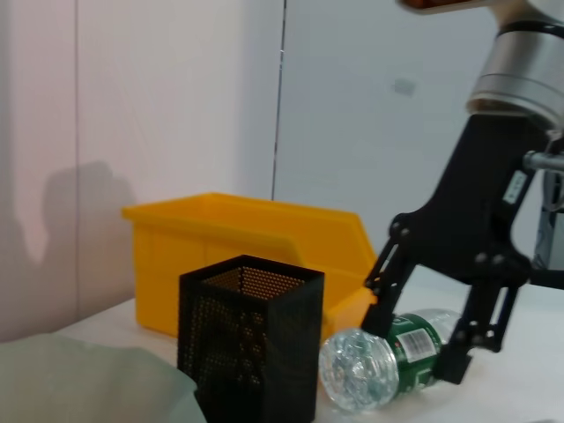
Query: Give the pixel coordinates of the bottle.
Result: (388, 357)
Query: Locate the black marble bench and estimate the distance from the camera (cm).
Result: This photo doesn't show any black marble bench.
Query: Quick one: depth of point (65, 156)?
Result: around 51.9cm
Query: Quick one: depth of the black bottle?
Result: No black bottle in view, so I can't say.
